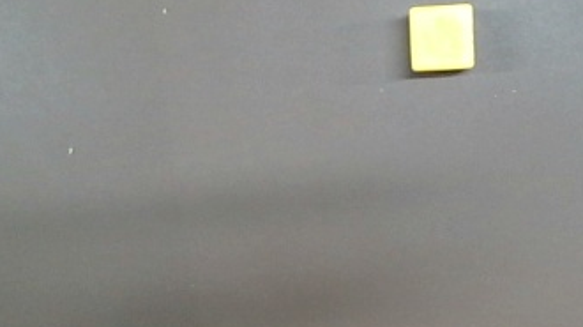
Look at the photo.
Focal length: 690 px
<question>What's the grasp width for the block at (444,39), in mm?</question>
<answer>roughly 57 mm</answer>
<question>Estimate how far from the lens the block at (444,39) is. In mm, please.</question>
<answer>Roughly 563 mm from the viewpoint.</answer>
